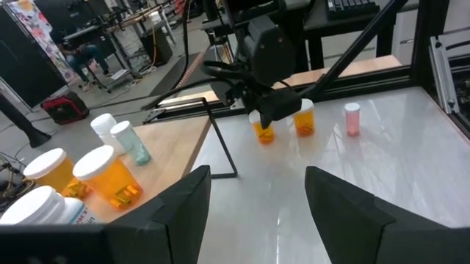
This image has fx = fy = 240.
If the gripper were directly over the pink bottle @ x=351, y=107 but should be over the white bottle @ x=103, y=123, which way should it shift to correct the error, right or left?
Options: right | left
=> left
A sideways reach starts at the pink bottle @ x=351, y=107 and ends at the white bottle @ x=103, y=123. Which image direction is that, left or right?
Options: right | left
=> left
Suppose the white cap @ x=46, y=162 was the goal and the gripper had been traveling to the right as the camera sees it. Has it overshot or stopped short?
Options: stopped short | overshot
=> overshot
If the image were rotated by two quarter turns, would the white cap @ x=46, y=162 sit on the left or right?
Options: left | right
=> right
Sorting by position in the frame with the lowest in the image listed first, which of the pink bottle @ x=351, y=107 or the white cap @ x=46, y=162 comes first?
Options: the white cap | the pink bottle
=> the white cap
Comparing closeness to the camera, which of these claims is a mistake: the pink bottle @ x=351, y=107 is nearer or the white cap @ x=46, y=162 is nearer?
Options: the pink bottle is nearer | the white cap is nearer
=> the pink bottle is nearer
